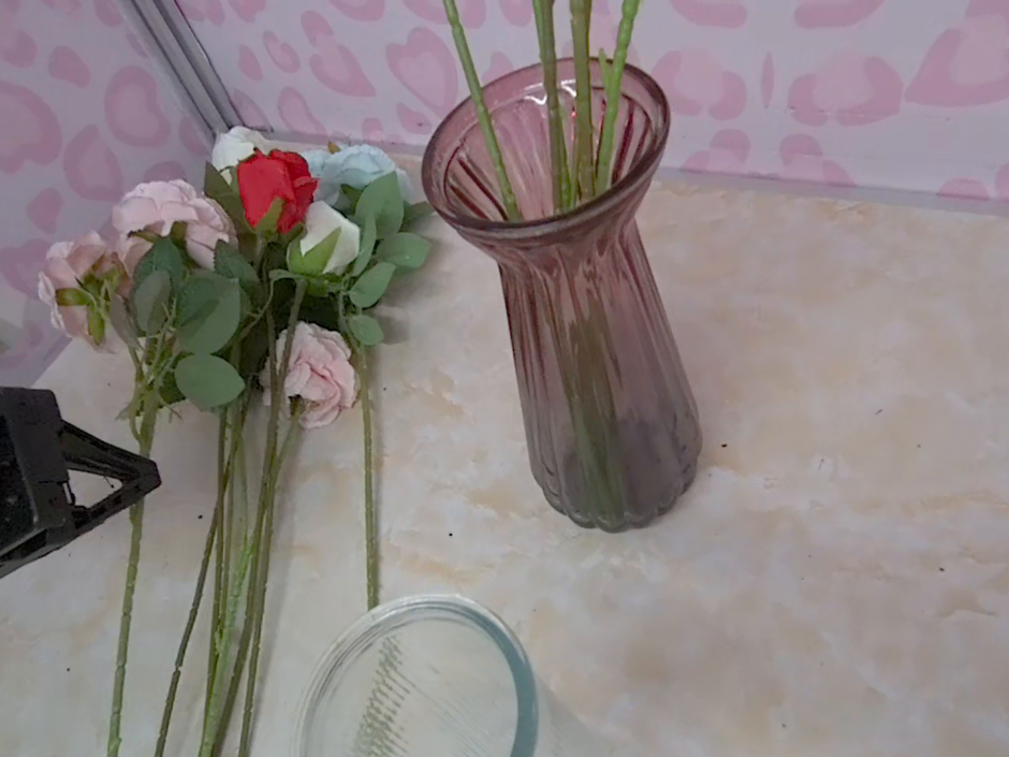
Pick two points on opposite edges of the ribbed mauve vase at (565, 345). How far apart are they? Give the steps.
True size ≈ 21.8 cm
Opposite edges: (538, 67), (583, 525)
Size in the image = √((583 - 538)² + (525 - 67)²) = 460 px
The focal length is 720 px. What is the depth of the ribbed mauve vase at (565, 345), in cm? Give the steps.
Distance = focal length × true size / size in the image = 720 × 21.8 / 460 = 34.1 cm
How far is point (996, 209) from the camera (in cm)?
49.1
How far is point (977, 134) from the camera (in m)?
0.484
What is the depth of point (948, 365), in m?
0.431
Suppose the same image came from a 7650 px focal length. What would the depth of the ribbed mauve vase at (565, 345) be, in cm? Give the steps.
Distance = focal length × true size / size in the image = 7650 × 21.8 / 460 = 362.5 cm
